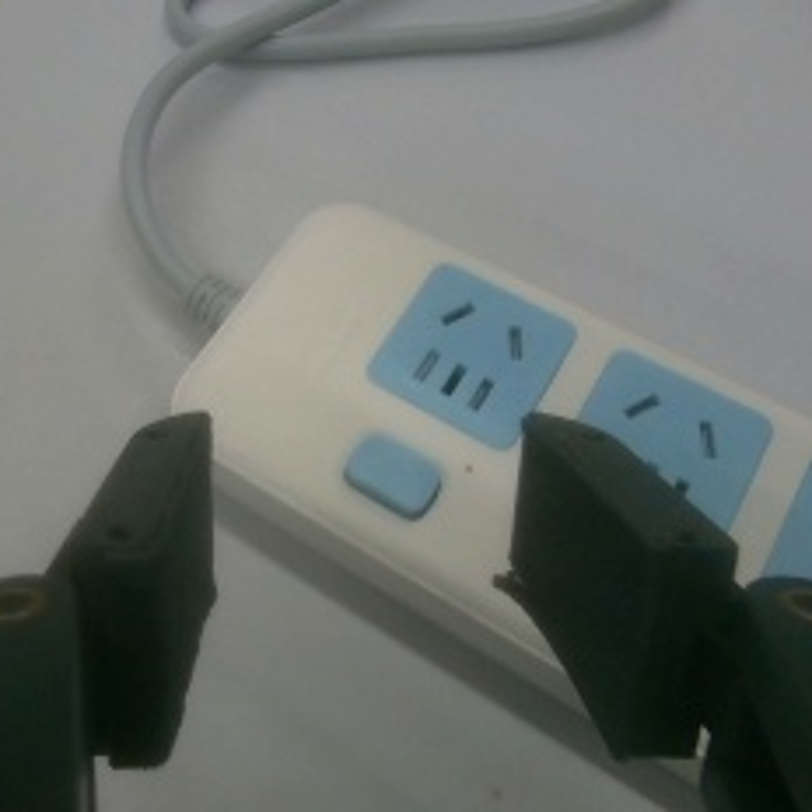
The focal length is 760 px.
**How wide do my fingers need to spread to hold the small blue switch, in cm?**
1.3 cm.

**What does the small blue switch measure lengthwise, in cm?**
1.8 cm.

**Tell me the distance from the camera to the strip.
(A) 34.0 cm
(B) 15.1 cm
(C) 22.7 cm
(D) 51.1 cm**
(B) 15.1 cm

